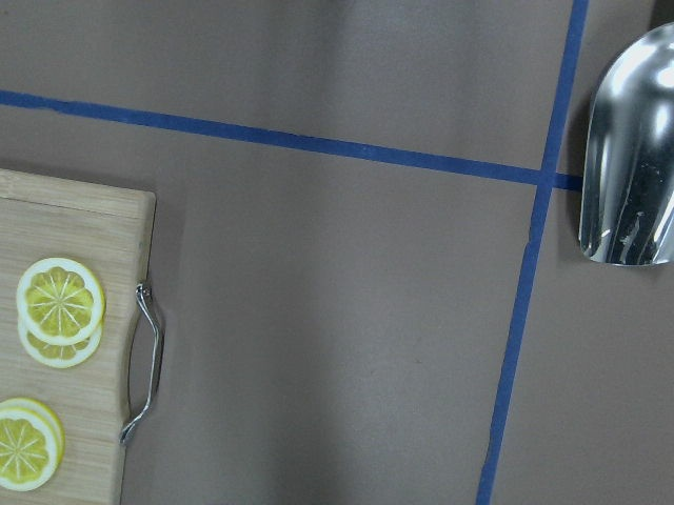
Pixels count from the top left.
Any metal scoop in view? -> yep
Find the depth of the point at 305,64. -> around 32.6 cm
